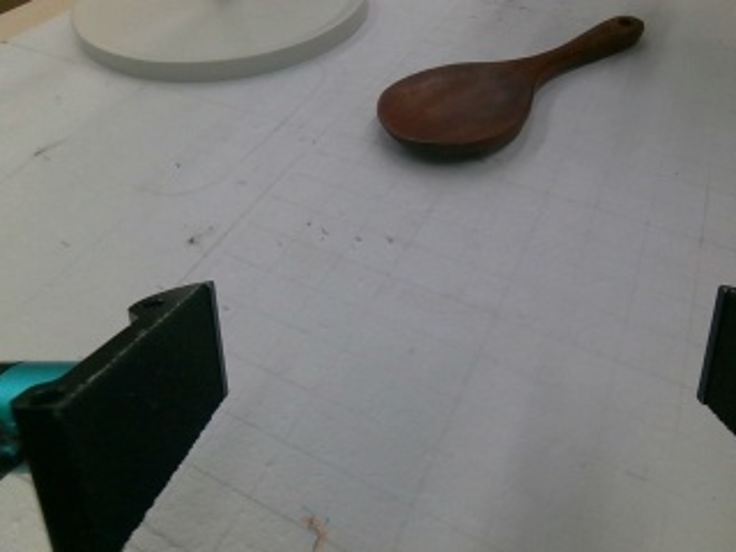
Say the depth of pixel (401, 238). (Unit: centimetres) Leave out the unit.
22.5
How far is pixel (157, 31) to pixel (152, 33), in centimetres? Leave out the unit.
0.4
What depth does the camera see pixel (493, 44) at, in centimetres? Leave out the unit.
33.8
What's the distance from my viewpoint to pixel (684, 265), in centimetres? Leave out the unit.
20.5
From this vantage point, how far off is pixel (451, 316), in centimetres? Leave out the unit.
19.6
